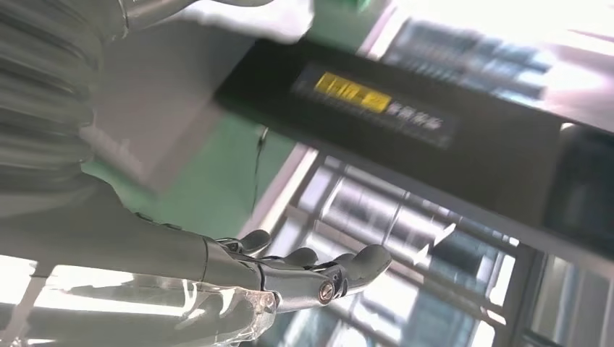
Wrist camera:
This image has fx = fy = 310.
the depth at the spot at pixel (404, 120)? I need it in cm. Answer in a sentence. The spot at pixel (404, 120) is at a depth of 33.1 centimetres.
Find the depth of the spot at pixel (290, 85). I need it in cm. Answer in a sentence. Seen from the camera, the spot at pixel (290, 85) lies at a depth of 37.1 centimetres.
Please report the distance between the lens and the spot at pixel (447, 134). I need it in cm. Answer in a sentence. Measured from the camera, the spot at pixel (447, 134) is 31.7 centimetres away.
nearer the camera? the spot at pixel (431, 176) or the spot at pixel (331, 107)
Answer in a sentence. The spot at pixel (431, 176) and the spot at pixel (331, 107) differ in depth, and the closer of them is the spot at pixel (431, 176).
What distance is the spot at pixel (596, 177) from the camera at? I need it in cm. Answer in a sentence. The spot at pixel (596, 177) is at a depth of 28.0 centimetres.
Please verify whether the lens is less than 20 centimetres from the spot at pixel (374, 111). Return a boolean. false
